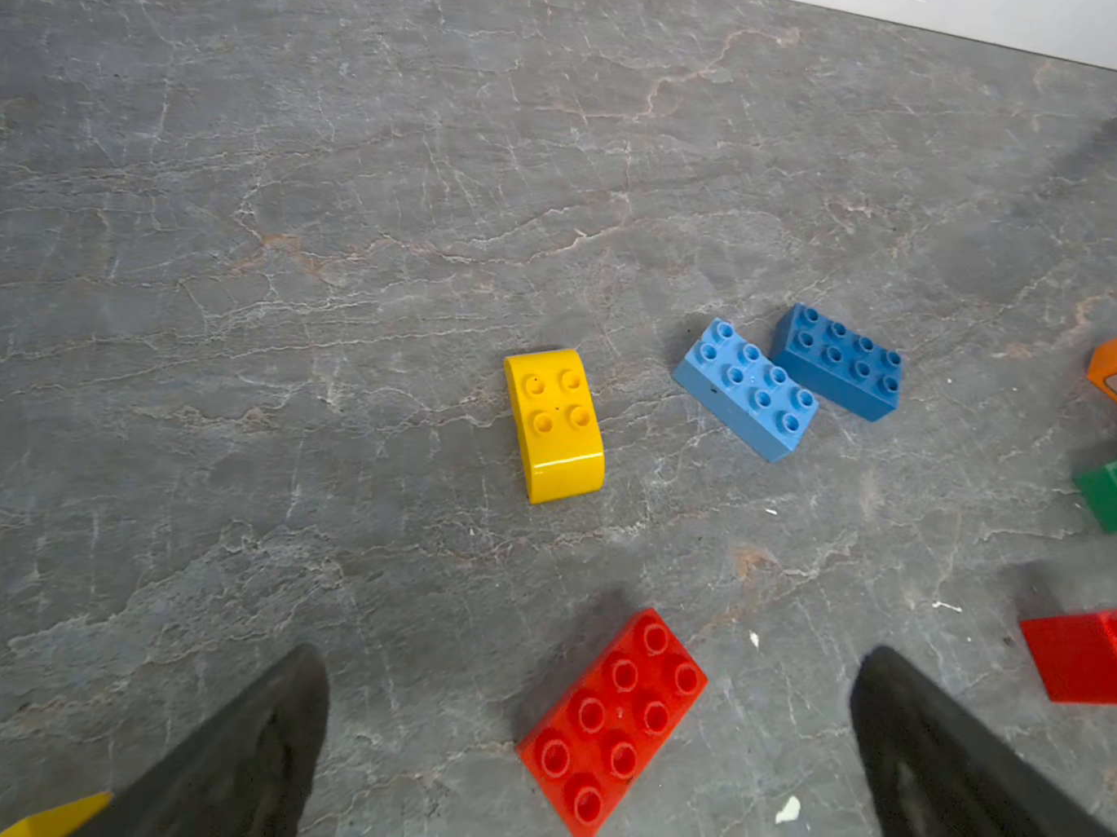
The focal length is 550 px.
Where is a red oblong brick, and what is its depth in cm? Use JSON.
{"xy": [612, 713], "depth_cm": 18.6}
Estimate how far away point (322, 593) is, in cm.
19.8
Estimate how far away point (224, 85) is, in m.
0.29
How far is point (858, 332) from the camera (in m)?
0.32
